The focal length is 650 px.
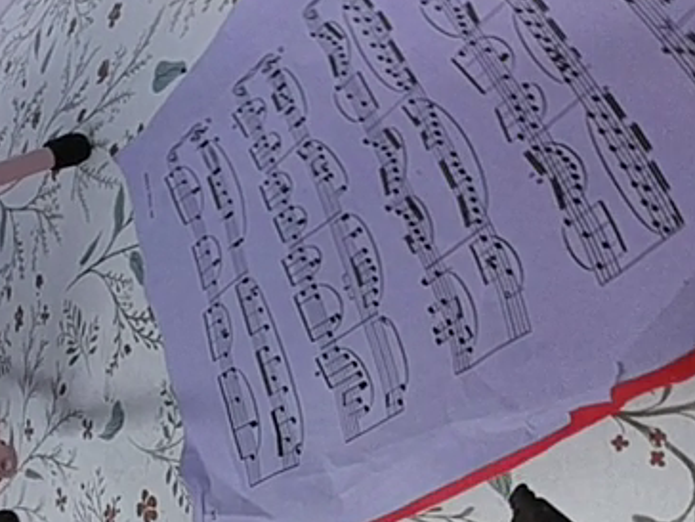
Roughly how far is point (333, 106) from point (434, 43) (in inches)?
1.81

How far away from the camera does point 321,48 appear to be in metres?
0.241

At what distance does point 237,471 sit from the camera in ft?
0.753

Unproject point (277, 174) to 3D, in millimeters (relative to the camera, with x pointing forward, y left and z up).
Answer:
(247, 27, 33)

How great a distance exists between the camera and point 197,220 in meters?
0.275

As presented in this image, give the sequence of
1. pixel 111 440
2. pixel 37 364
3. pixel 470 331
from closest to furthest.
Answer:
1. pixel 470 331
2. pixel 111 440
3. pixel 37 364

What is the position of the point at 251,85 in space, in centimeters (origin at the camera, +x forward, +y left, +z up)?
(26.5, 4.0, 7.4)

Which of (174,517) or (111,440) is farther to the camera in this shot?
(111,440)

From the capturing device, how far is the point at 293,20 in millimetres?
253

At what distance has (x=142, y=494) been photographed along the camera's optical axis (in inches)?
10.88

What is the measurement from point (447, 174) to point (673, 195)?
70mm

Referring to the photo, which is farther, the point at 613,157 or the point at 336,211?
the point at 336,211

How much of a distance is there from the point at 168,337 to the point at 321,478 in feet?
0.347

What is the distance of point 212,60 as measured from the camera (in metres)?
0.287

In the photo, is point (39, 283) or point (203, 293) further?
point (39, 283)

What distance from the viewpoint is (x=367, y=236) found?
214mm

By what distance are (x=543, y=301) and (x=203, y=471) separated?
0.486 feet

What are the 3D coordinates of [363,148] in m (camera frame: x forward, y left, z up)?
(0.222, -0.006, 0.039)

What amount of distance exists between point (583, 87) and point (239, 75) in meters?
0.155

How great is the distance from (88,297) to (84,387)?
4.9 centimetres

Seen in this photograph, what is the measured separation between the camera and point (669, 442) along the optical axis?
0.466ft

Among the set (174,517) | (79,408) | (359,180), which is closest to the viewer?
(359,180)

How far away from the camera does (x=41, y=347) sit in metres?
0.369
